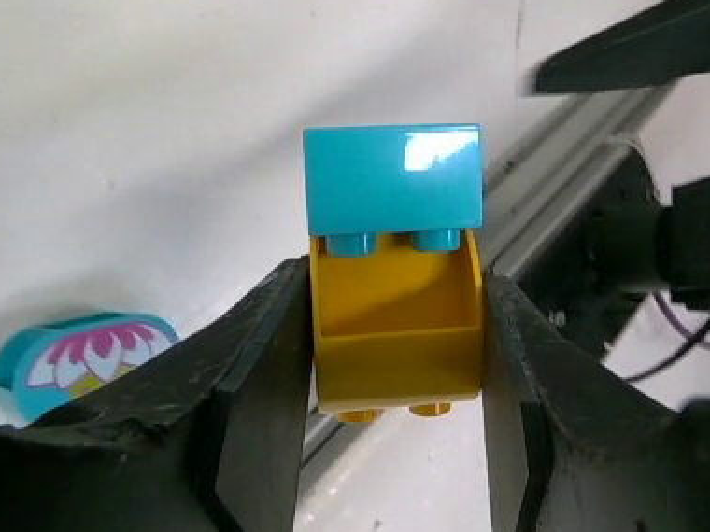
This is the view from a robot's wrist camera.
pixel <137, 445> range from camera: 6 cm.
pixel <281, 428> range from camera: 12 cm.
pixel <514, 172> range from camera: 52 cm.
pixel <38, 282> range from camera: 30 cm.
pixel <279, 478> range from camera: 12 cm.
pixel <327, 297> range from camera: 14 cm.
